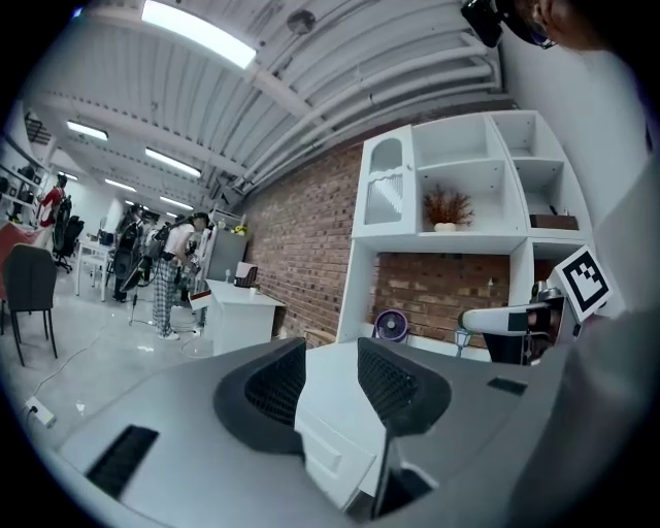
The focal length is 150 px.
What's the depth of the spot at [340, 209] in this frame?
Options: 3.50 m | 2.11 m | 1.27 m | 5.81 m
1.27 m

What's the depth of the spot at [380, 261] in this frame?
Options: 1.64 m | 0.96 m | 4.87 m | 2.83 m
0.96 m

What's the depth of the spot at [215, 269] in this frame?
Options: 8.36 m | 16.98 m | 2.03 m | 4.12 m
2.03 m

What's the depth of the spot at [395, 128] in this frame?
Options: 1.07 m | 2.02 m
1.07 m

